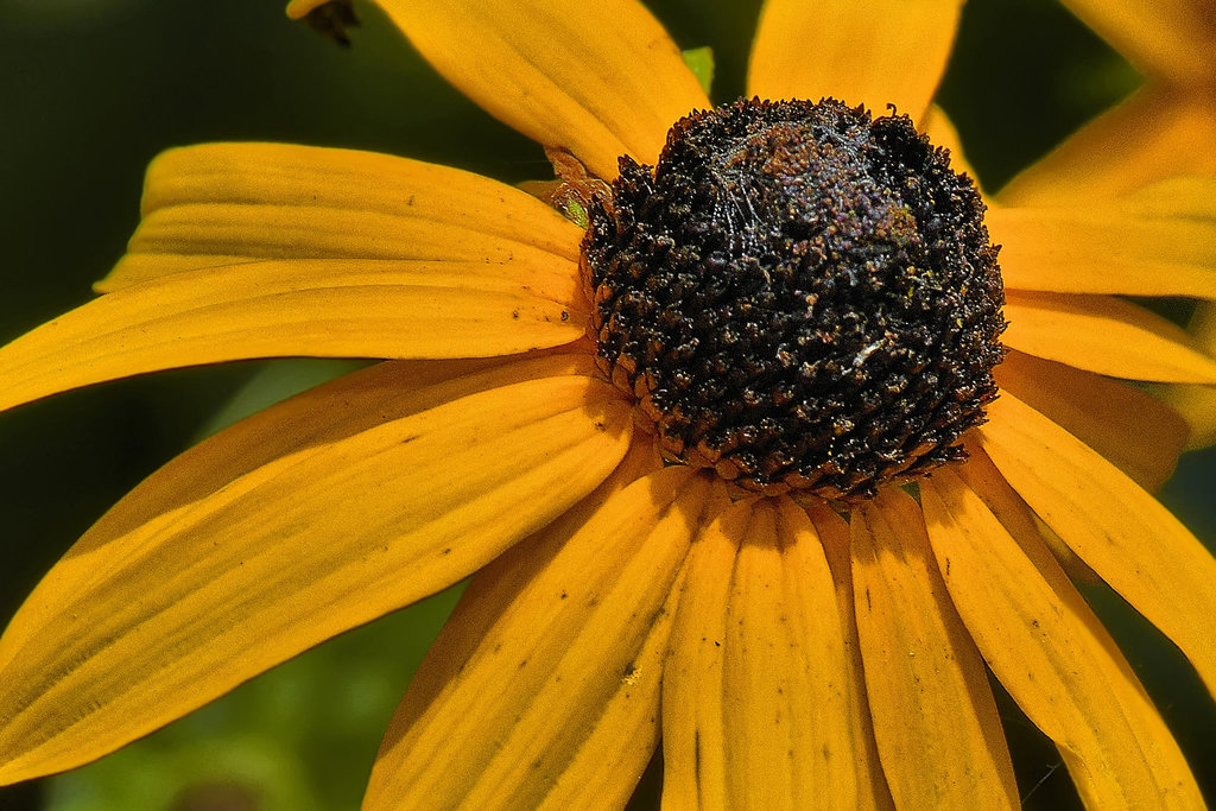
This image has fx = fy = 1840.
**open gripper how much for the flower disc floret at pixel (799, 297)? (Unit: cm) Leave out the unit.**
1.7

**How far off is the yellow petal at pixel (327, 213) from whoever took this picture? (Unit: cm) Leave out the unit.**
7.2

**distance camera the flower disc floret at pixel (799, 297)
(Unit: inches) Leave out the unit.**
2.7

